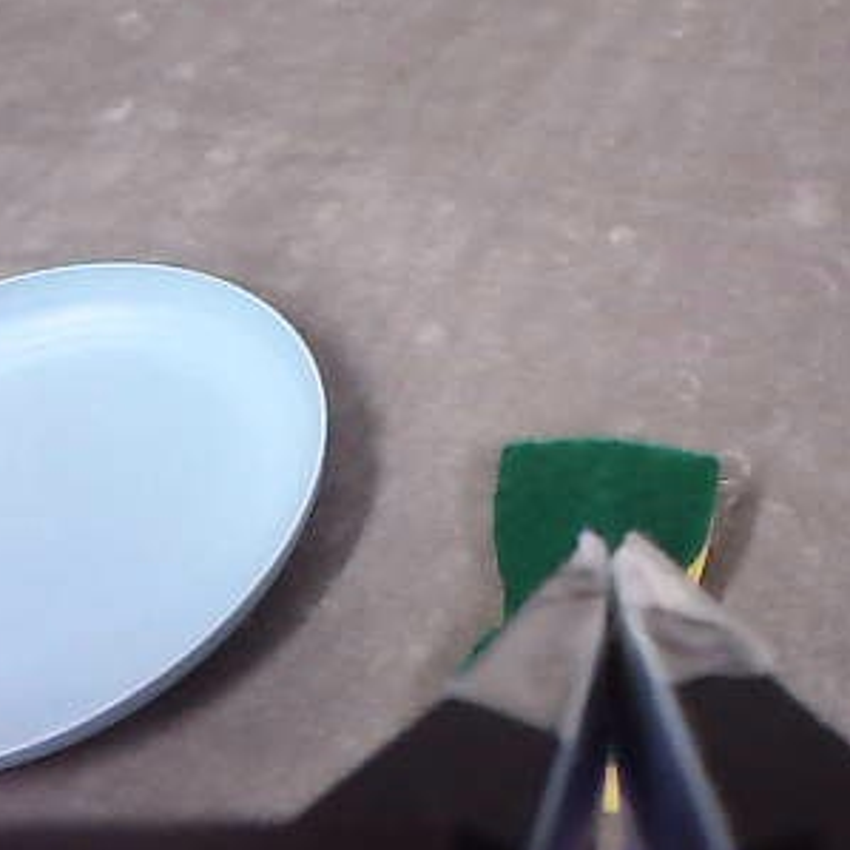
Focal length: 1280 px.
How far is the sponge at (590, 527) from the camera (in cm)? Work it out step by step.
Real size ≈ 6.4 cm
Endpoints: (493, 527), (714, 527)
Size in the image = 714 - 493 = 221 px
Depth = focal length × real size / size in the image = 1280 × 6.4 / 221 = 37.1 cm
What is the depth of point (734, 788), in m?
0.084
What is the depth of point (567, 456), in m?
0.377
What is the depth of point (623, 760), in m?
0.115
